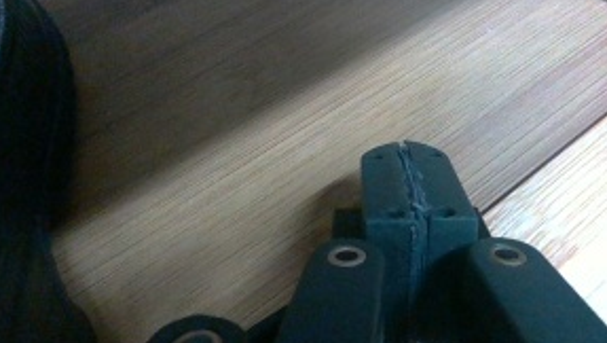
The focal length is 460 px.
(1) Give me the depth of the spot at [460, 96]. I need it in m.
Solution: ~0.130m.
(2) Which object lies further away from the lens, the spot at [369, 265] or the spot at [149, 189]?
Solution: The spot at [149, 189].
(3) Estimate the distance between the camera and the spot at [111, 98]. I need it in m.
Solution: ~0.145m.
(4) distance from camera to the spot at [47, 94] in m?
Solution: ~0.114m.
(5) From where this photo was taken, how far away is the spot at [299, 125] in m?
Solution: ~0.132m.
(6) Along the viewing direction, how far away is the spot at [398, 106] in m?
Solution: ~0.130m.
